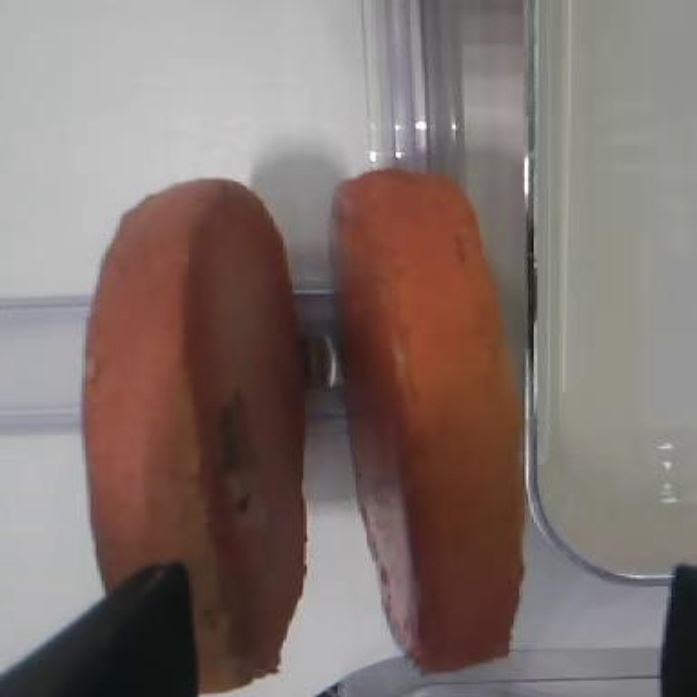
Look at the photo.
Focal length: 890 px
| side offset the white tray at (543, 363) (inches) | right: 1.2 |
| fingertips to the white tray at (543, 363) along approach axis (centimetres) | 10.3 |
